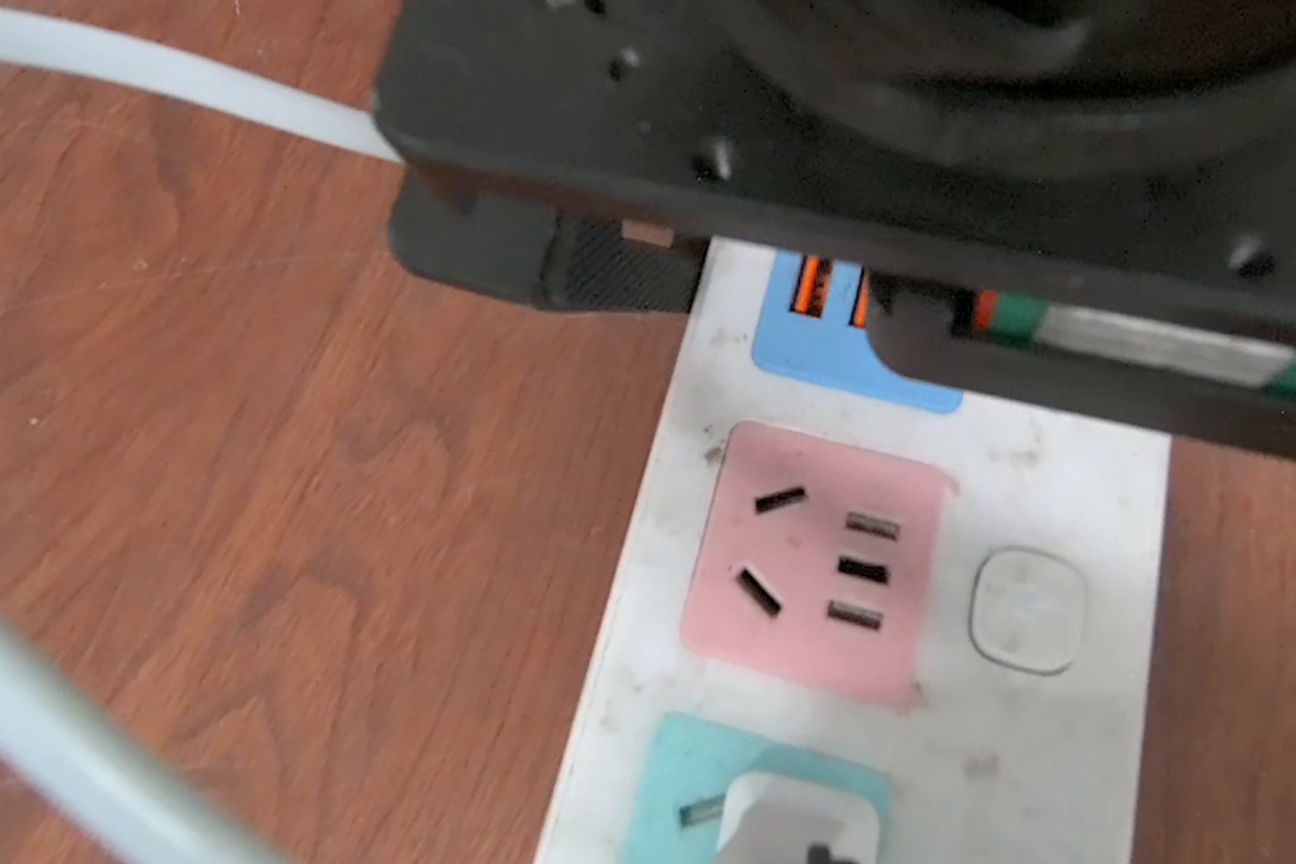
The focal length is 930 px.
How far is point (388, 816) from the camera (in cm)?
15.8
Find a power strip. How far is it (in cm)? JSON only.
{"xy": [989, 753], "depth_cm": 12.9}
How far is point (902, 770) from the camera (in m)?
0.13
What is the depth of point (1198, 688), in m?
0.16
